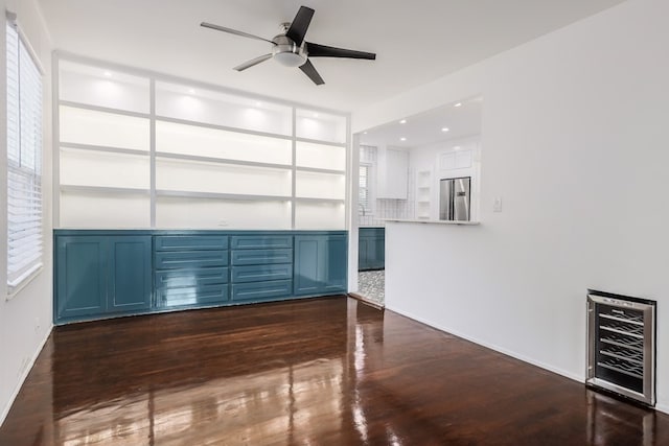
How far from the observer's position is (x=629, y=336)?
238 cm

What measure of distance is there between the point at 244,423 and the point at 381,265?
619cm

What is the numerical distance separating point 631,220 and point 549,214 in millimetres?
542

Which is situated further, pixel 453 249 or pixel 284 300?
pixel 284 300

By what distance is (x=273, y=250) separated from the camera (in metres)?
4.86

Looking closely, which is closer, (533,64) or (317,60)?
(533,64)

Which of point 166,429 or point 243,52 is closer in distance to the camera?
point 166,429

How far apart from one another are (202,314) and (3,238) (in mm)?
2403

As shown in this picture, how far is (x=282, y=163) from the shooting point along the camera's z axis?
17.2 feet

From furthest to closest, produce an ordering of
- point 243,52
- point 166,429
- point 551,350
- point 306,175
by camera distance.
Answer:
point 306,175, point 243,52, point 551,350, point 166,429

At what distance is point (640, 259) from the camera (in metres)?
2.34

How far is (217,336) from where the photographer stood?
11.3 feet

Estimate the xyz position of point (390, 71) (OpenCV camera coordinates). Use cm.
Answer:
(58, -157, 378)

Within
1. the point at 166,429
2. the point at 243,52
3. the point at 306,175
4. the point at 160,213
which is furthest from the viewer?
the point at 306,175

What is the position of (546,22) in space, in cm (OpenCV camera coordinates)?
(159, -151, 274)

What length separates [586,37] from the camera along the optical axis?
8.67ft

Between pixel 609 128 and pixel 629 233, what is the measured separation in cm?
72

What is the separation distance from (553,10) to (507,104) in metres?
0.77

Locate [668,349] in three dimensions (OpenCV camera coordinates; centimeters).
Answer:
(202, 77, 221)

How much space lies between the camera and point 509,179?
317 centimetres

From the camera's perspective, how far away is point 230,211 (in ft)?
16.2

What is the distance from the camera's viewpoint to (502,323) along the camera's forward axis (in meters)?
3.19

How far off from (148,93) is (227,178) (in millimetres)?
1335
